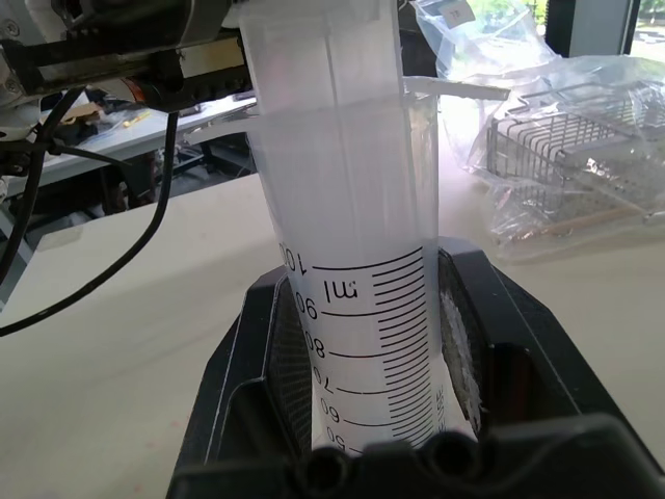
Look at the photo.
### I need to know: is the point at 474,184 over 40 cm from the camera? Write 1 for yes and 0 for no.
1

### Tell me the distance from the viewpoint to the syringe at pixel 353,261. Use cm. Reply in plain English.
The camera is 7.6 cm from the syringe at pixel 353,261.

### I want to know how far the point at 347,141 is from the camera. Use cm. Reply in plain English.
6.9 cm, roughly.

